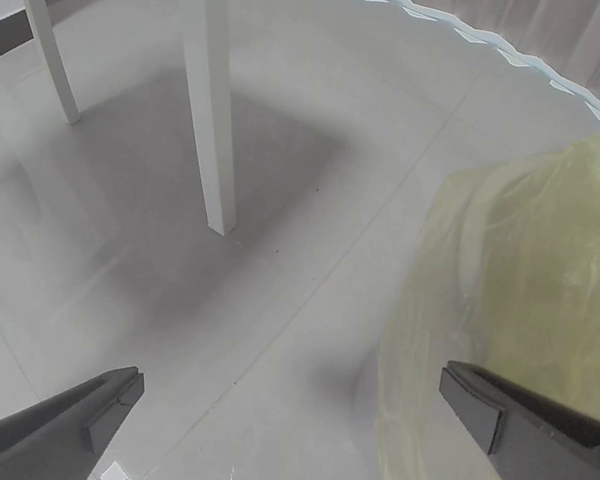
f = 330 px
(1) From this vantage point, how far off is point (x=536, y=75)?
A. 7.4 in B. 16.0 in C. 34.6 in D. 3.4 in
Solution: C
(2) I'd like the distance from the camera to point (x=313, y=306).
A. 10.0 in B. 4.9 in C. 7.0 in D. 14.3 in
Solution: D
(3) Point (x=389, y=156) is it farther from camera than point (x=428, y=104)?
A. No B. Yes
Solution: A
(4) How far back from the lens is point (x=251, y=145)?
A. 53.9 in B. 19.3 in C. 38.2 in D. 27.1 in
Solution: B
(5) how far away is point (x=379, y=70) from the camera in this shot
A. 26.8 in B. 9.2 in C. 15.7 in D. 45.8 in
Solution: A
